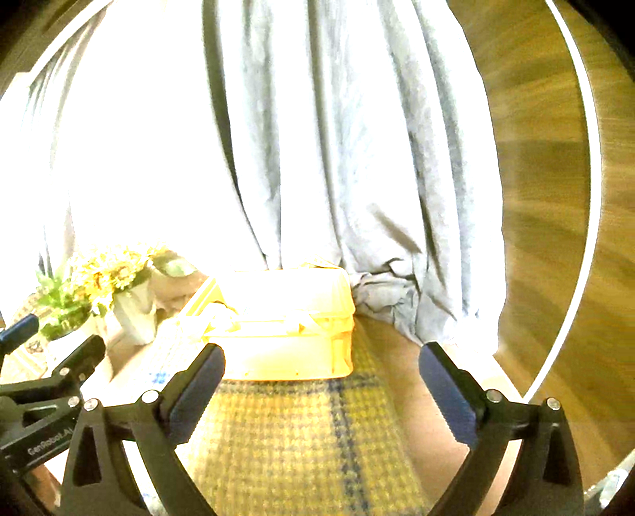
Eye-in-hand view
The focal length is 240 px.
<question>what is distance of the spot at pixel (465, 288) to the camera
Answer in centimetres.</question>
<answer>41.0 cm</answer>
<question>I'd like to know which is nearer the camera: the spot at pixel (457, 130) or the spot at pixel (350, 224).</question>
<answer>the spot at pixel (457, 130)</answer>
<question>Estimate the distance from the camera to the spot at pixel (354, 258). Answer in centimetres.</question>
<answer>60.9 cm</answer>
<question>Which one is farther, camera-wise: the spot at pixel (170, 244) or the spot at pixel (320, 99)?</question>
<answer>the spot at pixel (170, 244)</answer>
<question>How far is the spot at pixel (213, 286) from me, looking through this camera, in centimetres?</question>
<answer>49.6 cm</answer>
